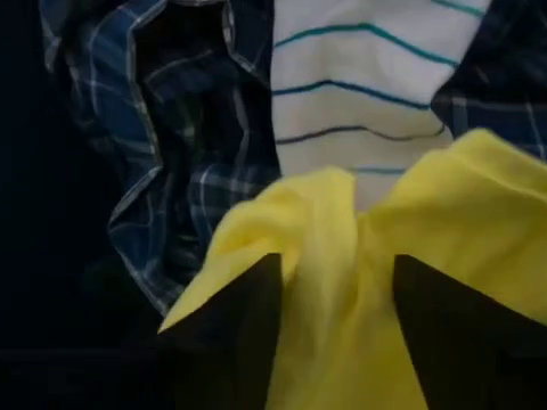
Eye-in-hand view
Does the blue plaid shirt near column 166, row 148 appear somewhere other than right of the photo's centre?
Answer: yes
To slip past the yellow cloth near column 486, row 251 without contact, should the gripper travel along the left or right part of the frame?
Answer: left
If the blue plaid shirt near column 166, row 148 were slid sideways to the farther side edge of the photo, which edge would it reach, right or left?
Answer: right
